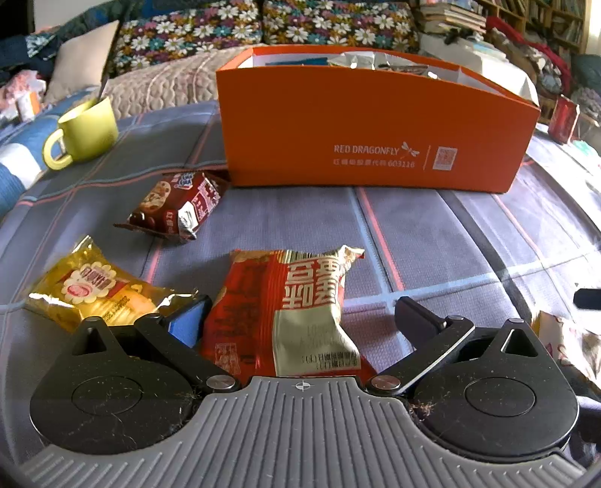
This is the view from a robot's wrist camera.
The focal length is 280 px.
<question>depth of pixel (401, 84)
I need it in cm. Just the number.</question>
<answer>17.2</answer>
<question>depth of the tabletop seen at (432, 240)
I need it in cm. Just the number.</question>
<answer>19.4</answer>
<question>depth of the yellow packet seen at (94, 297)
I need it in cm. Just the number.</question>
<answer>11.1</answer>
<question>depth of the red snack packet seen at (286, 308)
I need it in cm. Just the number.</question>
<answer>11.8</answer>
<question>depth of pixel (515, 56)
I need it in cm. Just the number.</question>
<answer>93.1</answer>
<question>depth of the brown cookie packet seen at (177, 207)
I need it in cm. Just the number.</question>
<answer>17.6</answer>
